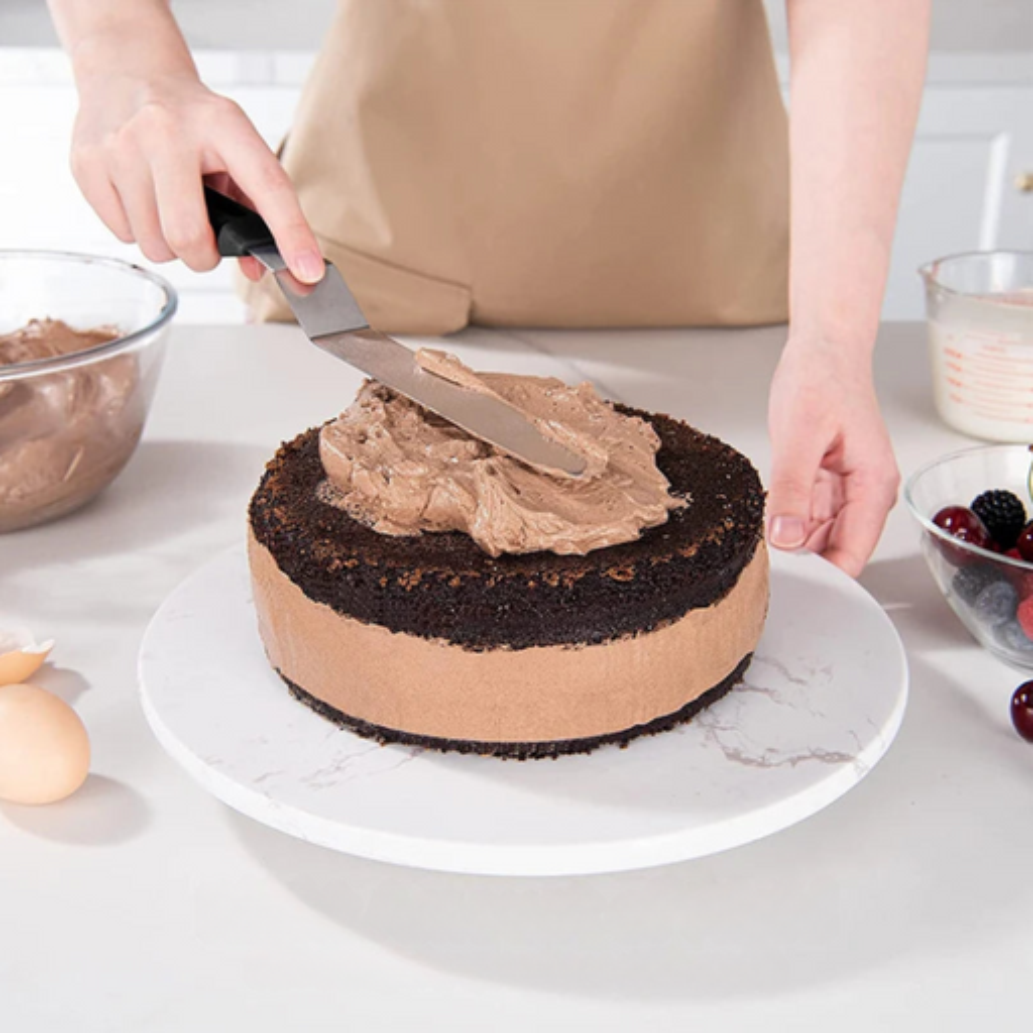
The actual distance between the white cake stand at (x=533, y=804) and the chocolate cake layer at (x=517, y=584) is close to 8cm.
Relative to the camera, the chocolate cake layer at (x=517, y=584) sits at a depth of 71cm.
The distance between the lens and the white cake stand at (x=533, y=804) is 69cm.
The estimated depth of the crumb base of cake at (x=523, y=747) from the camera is 73cm.
